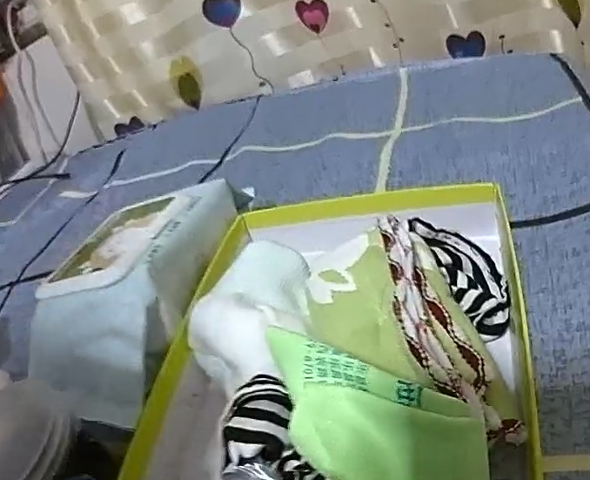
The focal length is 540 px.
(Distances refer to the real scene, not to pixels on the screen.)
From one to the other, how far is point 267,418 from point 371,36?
585 millimetres

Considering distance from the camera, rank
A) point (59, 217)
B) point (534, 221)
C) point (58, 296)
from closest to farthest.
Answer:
point (58, 296)
point (534, 221)
point (59, 217)

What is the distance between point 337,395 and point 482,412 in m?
0.046

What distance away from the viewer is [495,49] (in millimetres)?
595

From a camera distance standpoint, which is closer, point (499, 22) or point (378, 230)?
point (378, 230)

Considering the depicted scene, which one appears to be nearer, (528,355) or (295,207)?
(528,355)

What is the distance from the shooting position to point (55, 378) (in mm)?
240

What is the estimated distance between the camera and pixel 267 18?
622 mm

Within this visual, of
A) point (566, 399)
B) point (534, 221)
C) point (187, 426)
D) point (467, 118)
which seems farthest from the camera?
point (467, 118)

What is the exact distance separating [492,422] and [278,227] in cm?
19.3

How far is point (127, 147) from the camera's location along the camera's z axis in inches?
25.90

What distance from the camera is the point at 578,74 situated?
435 mm

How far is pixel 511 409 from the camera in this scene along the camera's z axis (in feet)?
0.531

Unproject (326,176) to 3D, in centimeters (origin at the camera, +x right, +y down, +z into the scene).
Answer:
(2.3, -4.8, 40.6)

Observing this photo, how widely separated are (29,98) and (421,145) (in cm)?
75.5

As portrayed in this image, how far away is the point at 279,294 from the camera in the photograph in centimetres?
23.6

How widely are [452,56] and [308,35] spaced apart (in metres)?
0.177

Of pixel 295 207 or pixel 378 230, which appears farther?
pixel 295 207

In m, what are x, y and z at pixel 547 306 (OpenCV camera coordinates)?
(0.119, 0.028, 0.233)

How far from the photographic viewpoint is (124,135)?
70.8cm

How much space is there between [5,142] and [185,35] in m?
0.459

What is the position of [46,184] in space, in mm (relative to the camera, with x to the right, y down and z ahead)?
(-342, -90, 683)

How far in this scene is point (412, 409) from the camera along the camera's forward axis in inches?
5.85
